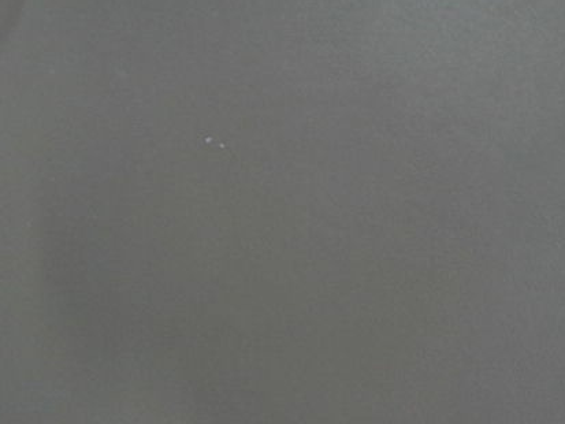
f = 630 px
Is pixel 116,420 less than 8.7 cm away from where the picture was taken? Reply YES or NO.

NO.

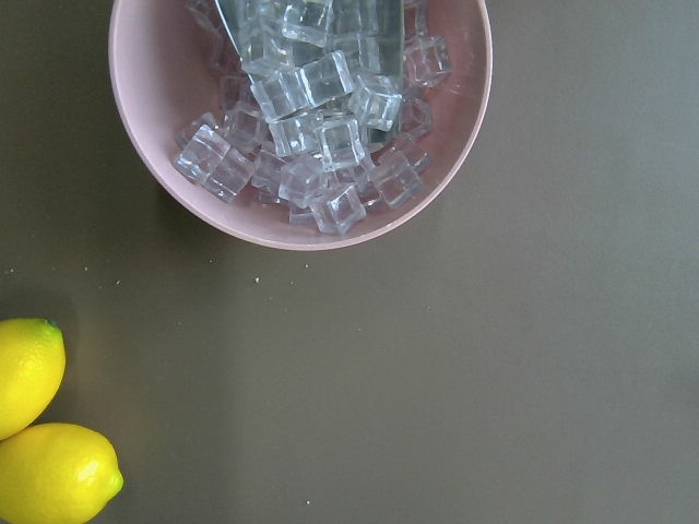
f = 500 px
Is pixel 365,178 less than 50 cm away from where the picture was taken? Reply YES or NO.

YES.

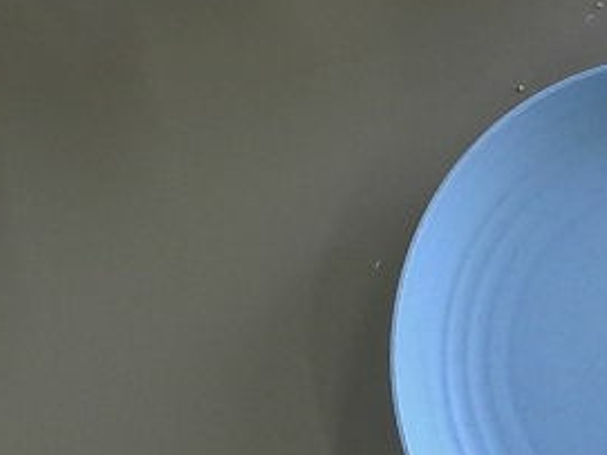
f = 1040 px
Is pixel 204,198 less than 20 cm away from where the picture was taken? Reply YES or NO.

NO.

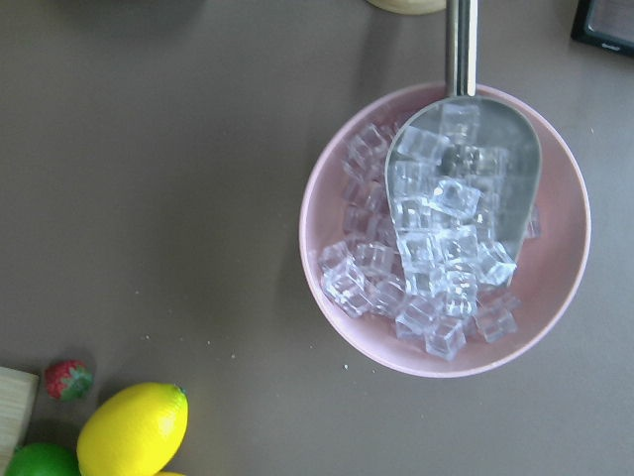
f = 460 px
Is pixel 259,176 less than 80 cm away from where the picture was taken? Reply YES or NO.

YES.

